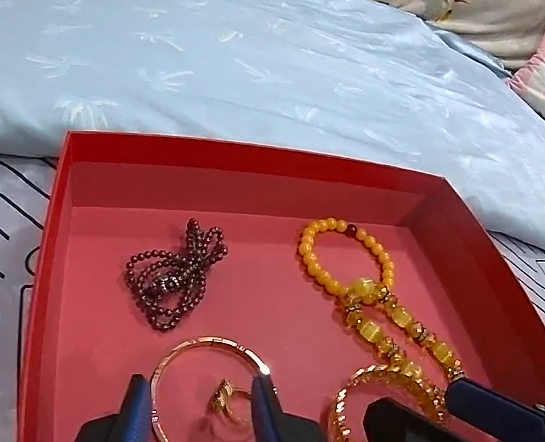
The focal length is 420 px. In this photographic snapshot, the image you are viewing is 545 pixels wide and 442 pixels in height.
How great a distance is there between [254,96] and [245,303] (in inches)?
6.68

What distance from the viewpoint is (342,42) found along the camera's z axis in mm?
525

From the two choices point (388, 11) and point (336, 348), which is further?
point (388, 11)

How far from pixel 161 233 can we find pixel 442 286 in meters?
0.183

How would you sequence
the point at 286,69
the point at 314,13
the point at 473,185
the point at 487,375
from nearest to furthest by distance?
the point at 487,375 < the point at 473,185 < the point at 286,69 < the point at 314,13

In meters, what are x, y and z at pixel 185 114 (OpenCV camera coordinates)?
(-0.052, -0.068, 0.252)

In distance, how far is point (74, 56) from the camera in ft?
0.903

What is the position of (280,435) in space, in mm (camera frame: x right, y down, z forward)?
(3, 48, 86)

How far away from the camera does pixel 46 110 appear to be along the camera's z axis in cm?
21.3

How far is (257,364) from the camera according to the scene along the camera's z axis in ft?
0.575

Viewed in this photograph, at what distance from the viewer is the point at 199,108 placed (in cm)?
26.3

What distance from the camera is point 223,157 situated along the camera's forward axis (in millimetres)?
221

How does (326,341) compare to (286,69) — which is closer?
(326,341)

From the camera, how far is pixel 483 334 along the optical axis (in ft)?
0.743

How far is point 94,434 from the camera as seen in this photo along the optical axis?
8.1cm

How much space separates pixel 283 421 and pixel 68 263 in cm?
13.8

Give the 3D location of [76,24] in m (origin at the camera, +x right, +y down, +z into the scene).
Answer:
(-0.171, -0.190, 0.329)

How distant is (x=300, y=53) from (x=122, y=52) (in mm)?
195

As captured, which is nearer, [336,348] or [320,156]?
[336,348]

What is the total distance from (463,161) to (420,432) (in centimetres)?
28.9

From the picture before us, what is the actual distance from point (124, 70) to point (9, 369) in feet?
0.721

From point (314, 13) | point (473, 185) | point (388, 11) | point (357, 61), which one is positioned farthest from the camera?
point (388, 11)

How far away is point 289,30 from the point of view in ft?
1.612
